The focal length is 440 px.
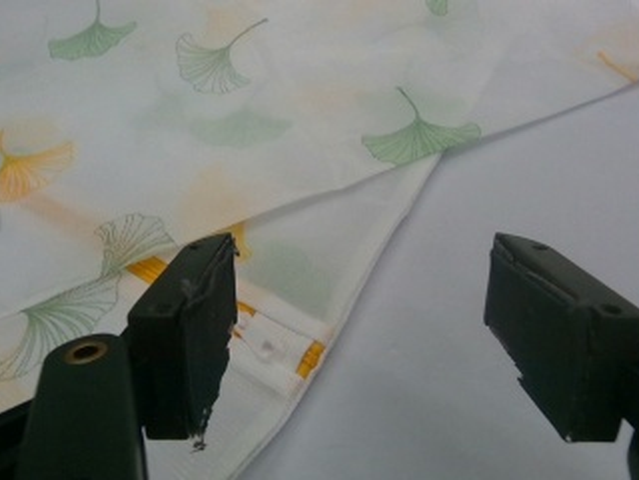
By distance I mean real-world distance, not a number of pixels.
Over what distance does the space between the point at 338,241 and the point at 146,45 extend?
0.183 metres

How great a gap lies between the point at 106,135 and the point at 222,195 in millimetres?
85

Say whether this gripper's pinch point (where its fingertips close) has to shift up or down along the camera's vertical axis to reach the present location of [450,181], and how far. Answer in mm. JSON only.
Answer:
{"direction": "up", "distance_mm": 33}

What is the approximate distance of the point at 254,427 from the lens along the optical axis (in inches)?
5.45

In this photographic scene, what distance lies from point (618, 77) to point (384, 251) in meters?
0.171

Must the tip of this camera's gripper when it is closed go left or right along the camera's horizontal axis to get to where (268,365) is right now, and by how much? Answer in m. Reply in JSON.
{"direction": "left", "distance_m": 0.028}

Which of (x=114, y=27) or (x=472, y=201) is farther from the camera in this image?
(x=114, y=27)

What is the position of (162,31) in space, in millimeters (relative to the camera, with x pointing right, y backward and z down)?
(-96, -266, -128)

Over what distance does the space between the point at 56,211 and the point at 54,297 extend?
48 millimetres

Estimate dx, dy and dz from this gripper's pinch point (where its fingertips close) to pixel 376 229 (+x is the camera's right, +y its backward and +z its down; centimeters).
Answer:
(1.4, -7.1, -1.1)

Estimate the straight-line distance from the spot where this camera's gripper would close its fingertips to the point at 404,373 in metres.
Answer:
0.057

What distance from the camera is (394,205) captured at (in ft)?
0.624

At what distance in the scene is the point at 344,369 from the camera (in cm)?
15.0

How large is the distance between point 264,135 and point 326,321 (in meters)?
0.108

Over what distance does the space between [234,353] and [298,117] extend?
13.0 cm

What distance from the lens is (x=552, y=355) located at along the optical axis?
0.248ft

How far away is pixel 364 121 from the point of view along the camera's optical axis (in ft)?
0.731

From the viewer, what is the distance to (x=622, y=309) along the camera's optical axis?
6.7 centimetres

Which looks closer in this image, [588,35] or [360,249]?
[360,249]

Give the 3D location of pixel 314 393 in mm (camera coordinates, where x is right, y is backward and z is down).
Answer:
(-2, -146, 51)

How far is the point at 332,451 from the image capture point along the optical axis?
13.5 cm

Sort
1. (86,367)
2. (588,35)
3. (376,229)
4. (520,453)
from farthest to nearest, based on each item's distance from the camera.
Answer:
(588,35)
(376,229)
(520,453)
(86,367)

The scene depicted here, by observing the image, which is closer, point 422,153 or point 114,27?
point 422,153

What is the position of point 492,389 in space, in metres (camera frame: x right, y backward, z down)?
(0.058, -0.144, 0.050)

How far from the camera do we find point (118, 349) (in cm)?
6.7

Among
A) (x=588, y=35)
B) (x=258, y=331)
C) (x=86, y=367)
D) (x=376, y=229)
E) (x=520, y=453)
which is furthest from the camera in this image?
(x=588, y=35)

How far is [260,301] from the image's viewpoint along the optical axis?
0.163 meters
